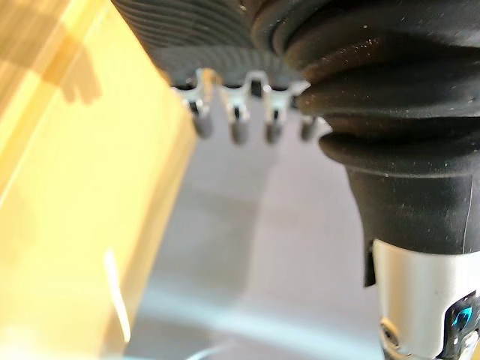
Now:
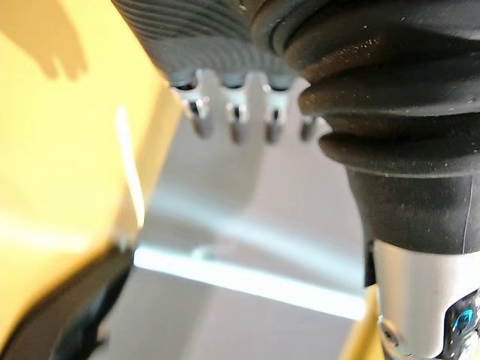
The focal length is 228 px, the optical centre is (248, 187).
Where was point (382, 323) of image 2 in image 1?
on the gripper
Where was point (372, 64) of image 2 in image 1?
on the gripper
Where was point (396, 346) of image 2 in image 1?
on the gripper
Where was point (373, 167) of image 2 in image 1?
on the gripper
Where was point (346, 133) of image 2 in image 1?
on the gripper
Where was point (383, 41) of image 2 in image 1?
on the gripper
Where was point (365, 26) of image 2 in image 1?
on the gripper
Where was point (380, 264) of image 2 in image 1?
on the gripper
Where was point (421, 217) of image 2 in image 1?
on the gripper
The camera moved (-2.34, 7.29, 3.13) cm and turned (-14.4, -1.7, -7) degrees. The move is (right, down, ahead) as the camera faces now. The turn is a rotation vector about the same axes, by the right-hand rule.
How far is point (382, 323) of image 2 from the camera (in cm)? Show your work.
Match in image 1: it moves with the camera, so can't triangulate
Depth by eye ≈ 10.9 cm
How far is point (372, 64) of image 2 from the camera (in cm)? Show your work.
Match in image 1: it moves with the camera, so can't triangulate
Depth by eye ≈ 5.3 cm
